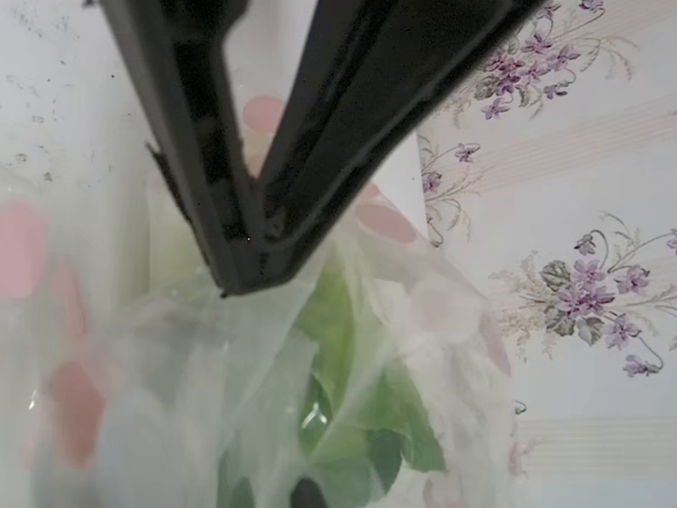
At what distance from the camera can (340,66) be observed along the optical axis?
92 mm

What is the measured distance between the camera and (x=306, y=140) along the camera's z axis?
96 mm

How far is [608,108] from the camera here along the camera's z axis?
1.867 feet

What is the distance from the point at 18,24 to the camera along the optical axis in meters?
0.246

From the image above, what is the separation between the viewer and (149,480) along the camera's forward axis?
8.1cm

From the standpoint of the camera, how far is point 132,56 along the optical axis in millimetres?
61

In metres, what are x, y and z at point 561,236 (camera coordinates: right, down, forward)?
(0.190, -0.018, 0.565)

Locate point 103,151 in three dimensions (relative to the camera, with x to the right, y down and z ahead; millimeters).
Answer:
(-122, -49, 277)

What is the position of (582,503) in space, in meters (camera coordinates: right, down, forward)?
(0.180, 0.176, 0.518)

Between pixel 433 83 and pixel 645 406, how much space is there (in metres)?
0.489

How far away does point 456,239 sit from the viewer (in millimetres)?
616

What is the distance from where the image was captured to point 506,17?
0.081 m

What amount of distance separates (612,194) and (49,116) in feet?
1.554

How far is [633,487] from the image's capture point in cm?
50.4
